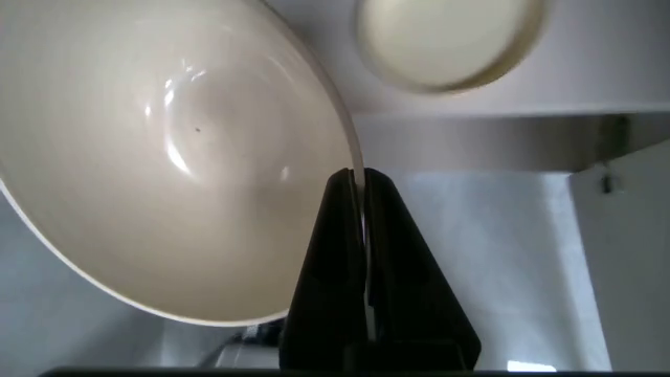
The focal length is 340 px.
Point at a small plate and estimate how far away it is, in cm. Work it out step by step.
Pixel: (445, 37)
Opposite edges: (359, 47), (532, 47)
Size in pixels = 532 − 359 = 173 px
Actual size ≈ 14.7 cm
Distance from the camera = focal length × actual size / size in pixels = 340 × 14.7 / 173 = 28.9 cm
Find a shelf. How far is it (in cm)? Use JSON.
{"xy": [586, 84], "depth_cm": 26.7}
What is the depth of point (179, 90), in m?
0.167
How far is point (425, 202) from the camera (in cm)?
67.7
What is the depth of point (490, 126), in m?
0.546
